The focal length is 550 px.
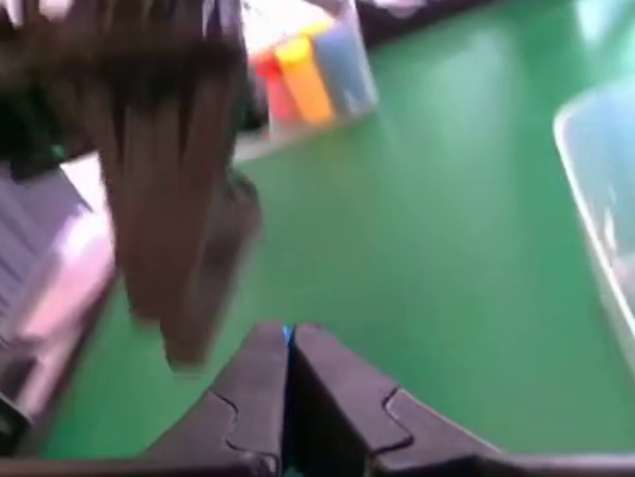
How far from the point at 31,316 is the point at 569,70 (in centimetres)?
219.6

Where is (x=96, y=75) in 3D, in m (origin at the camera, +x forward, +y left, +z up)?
(0.140, 0.059, 0.043)

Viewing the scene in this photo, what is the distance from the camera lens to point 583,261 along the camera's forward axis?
272 mm

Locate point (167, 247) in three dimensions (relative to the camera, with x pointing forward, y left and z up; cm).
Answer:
(14.3, 4.0, -0.2)

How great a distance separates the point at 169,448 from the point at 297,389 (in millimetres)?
32

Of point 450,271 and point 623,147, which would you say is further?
point 450,271

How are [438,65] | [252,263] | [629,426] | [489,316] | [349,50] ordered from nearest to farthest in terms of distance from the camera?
[629,426], [489,316], [252,263], [349,50], [438,65]

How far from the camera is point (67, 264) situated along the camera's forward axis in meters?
2.325

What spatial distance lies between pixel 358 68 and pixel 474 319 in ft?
0.836

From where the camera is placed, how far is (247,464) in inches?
1.40

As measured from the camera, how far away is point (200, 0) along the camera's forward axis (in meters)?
0.141

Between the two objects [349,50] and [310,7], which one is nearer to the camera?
[349,50]

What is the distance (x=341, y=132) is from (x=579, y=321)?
0.258 m

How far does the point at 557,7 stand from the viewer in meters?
0.479

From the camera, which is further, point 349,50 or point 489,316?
point 349,50

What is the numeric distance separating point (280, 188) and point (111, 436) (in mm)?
218

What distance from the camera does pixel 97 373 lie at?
33.4cm

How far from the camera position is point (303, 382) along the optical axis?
0.084m

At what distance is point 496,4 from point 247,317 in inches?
15.24

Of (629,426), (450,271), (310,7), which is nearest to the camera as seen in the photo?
(629,426)

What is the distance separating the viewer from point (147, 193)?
0.145 m

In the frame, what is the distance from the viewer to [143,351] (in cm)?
33.4

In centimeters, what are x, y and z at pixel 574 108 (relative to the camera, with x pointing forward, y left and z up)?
(22.0, -9.3, 4.8)
